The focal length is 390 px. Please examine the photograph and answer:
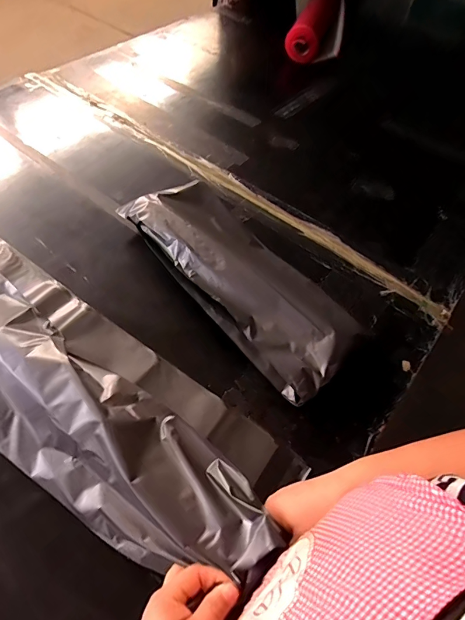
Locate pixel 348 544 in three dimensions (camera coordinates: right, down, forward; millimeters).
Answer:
(82, 166, 278)

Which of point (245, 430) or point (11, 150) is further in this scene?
point (11, 150)

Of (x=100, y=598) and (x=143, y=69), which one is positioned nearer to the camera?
(x=100, y=598)

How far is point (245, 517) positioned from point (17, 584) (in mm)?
268

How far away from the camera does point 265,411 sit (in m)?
0.571

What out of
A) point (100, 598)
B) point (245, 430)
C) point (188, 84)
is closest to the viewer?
point (100, 598)

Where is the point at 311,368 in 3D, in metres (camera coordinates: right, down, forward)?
(0.113, 0.083, 0.559)

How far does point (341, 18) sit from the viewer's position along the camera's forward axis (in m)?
1.215

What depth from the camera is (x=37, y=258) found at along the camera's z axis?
2.275ft

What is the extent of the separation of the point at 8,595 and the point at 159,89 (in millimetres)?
1114

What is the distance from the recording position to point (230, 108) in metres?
1.014

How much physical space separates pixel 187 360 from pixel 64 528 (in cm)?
26.5

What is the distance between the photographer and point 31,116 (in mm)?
931

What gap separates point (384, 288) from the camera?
2.331 ft

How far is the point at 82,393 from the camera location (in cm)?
48.1

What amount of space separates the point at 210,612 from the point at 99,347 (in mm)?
373

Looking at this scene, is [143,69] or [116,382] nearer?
[116,382]

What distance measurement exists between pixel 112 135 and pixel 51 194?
0.216 meters

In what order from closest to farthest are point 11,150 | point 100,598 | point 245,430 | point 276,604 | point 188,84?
point 276,604 → point 100,598 → point 245,430 → point 11,150 → point 188,84

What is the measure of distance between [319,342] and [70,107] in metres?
0.848

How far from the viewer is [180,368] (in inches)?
23.57

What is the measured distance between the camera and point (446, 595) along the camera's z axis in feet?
0.678

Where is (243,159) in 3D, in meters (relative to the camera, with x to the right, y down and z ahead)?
(0.026, -0.352, 0.920)
